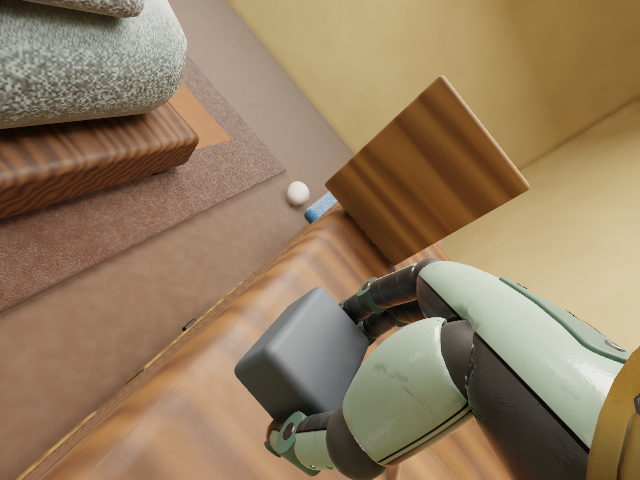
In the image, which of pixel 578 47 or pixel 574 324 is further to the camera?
pixel 578 47

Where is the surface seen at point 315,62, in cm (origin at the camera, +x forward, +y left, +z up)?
(269.7, 4.0, 159.2)

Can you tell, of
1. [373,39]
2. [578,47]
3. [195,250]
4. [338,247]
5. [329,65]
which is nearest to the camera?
[338,247]

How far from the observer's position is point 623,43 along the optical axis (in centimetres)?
189.8

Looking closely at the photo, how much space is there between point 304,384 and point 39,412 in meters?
1.004

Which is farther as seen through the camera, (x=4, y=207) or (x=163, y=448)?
(x=4, y=207)

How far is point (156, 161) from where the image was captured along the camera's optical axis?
3.700 feet

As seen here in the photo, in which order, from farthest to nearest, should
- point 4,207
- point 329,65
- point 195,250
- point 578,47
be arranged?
point 329,65 → point 578,47 → point 195,250 → point 4,207

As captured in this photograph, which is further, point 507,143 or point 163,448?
point 507,143

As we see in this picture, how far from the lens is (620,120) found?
6.232 ft

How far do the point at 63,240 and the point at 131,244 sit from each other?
0.185m

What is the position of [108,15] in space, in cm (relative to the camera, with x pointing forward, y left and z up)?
(70.1, 49.3, 52.3)

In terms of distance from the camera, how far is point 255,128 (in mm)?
2012

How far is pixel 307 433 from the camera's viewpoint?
9.4cm

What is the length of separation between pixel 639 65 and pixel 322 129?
2.166 metres

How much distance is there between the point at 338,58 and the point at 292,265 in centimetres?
277.1

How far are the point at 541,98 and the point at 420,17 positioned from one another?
106.8cm

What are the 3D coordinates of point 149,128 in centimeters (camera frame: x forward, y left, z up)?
(108.2, 61.3, 40.1)

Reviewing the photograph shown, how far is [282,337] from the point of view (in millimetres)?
116

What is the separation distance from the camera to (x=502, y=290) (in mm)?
76

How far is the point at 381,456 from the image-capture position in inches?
2.91

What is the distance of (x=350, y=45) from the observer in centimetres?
252.5

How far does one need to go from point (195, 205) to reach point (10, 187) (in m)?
0.633
